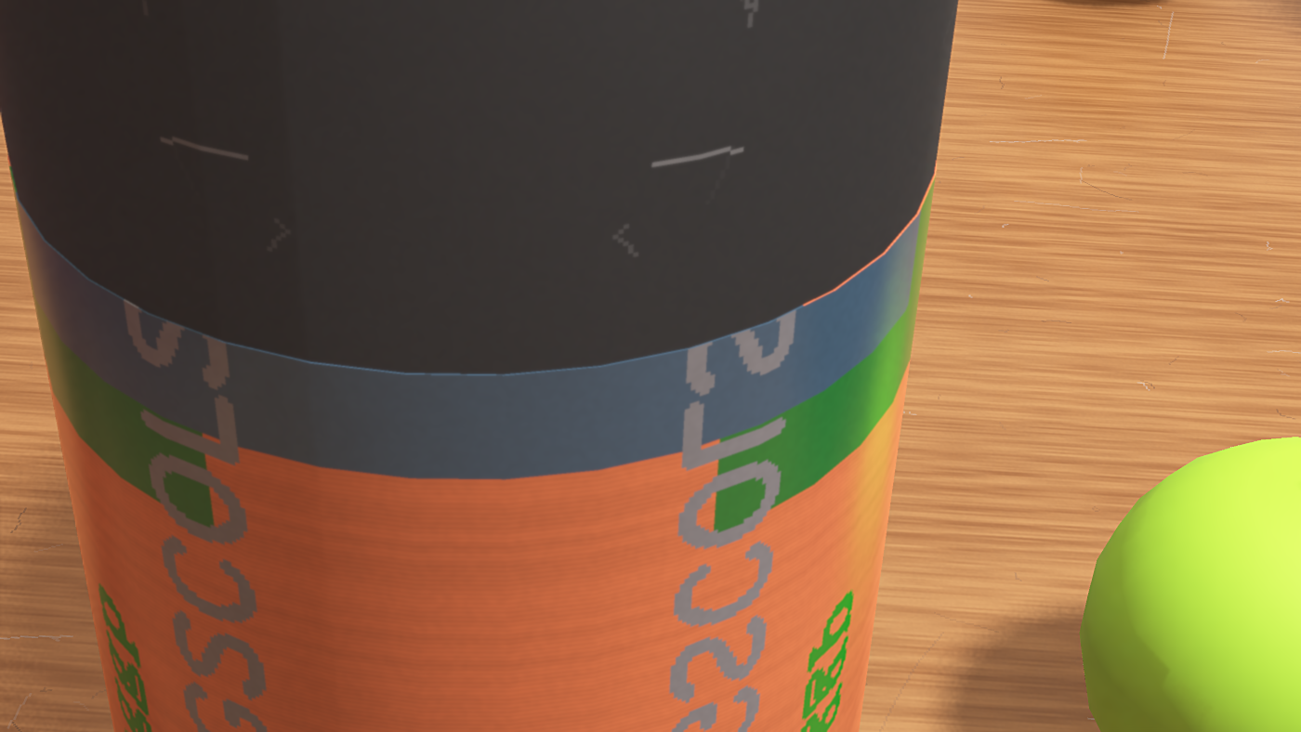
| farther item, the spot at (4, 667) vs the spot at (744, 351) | The spot at (4, 667). |
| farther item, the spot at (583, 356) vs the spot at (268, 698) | The spot at (268, 698). |
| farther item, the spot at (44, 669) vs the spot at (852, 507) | The spot at (44, 669). |
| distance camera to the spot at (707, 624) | 6 inches. |
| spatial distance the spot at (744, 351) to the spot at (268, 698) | 2 inches. |
